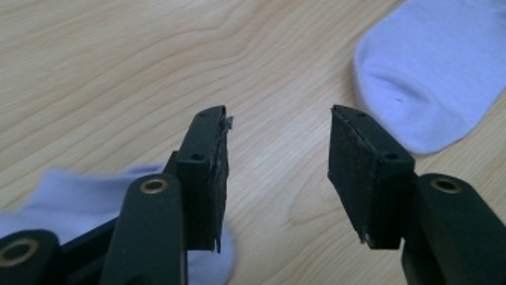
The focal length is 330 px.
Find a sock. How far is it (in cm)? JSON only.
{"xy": [442, 54], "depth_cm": 20.6}
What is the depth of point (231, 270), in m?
0.14
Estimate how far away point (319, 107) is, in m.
0.18
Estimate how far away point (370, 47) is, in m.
0.20
